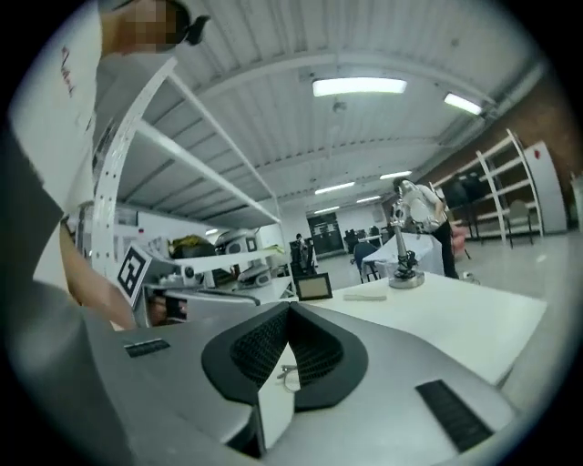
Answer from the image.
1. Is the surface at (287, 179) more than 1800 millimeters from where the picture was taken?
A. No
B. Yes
B.
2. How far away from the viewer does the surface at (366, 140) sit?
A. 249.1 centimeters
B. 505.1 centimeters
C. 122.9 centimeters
A.
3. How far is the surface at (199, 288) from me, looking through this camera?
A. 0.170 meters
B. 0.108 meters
A.
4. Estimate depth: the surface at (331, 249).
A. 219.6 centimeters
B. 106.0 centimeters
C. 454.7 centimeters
C.
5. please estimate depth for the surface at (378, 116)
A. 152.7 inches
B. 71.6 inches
B.
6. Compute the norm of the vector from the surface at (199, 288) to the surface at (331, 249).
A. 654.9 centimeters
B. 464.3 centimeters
B.
